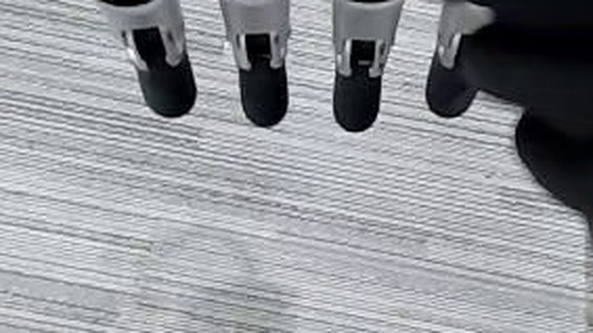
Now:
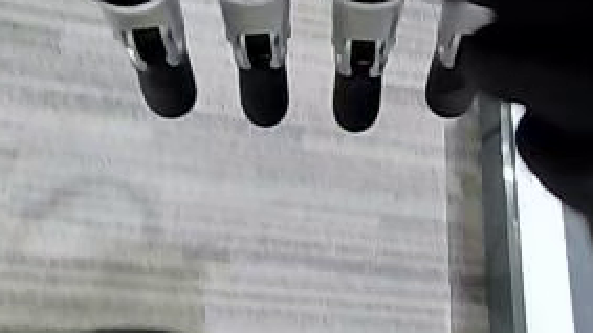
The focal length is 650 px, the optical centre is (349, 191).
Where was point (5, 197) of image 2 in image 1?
[137, 288]
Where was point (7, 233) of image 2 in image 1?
[135, 323]
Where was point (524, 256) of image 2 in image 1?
out of view
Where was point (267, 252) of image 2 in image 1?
out of view
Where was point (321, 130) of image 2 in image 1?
[450, 237]
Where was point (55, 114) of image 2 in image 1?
[191, 209]
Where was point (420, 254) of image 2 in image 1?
out of view
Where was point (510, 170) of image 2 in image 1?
out of view
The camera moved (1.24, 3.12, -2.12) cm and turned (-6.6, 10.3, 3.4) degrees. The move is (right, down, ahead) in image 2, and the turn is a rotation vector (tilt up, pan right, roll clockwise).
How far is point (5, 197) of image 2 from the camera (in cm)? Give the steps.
In image 1: (137, 288)
Lens distortion: small
Without the rotation = (137, 288) rotated by (6.6, -10.3, -3.4) degrees = (6, 234)
Shift in y = 234 - 197 = 37 px
Pixels from centre = 234 - 191 = 43 px
Depth = (focal length · move down - pixels from centre · move ahead) / shift = (650 · 3.12 - 43 · (-2.12)) / 37 = (2028 - (-91.16)) / 37 = 2119.16 / 37 = 57.3 cm
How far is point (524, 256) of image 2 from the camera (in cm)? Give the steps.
In image 1: out of view, so can't triangulate
Estimated depth ≈ 52.7 cm
